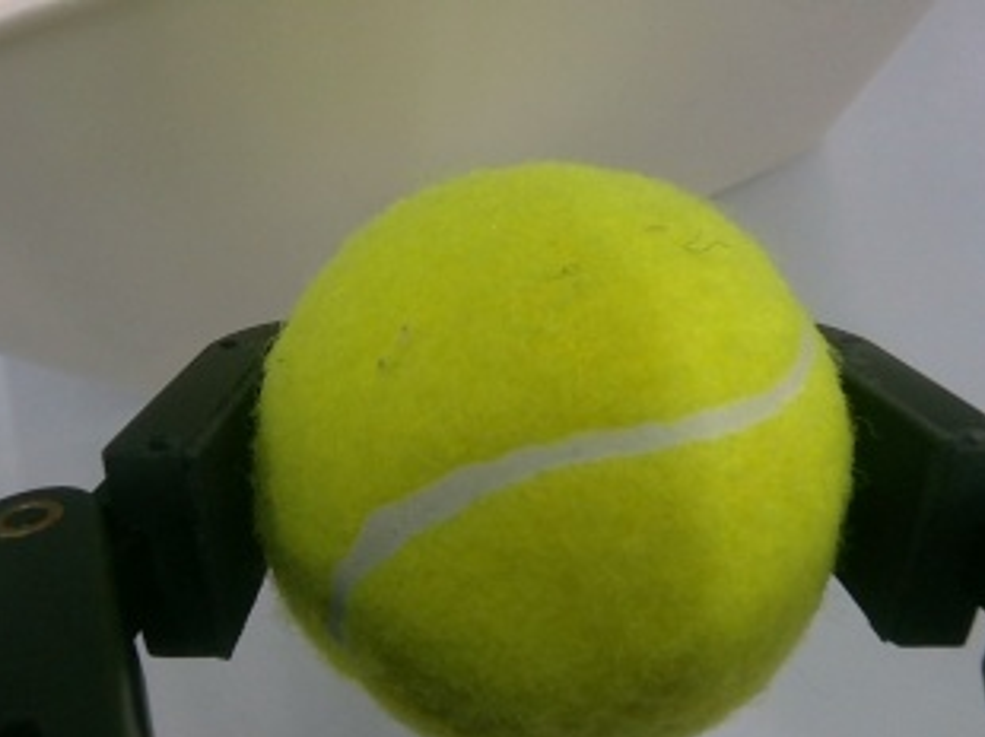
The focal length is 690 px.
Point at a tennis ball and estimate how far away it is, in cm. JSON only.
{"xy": [554, 449], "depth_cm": 6.4}
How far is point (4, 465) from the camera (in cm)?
21.2
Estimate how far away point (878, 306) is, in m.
0.204
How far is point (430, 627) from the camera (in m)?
0.065
